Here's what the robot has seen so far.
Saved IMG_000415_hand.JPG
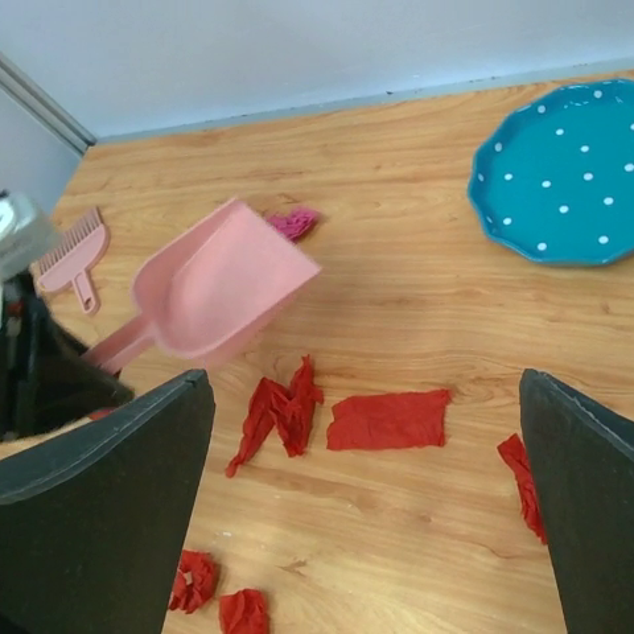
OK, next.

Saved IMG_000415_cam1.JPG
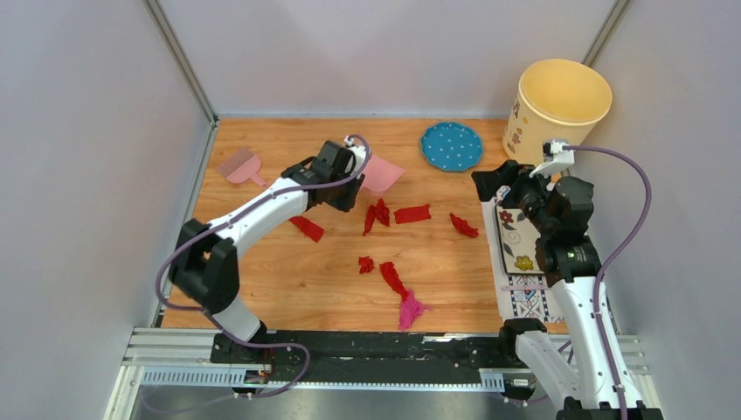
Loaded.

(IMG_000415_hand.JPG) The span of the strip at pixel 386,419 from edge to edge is 4.5 cm.
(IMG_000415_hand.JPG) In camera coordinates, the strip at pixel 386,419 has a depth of 46.6 cm.
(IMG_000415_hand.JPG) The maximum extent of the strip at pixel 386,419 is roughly 10.0 cm.
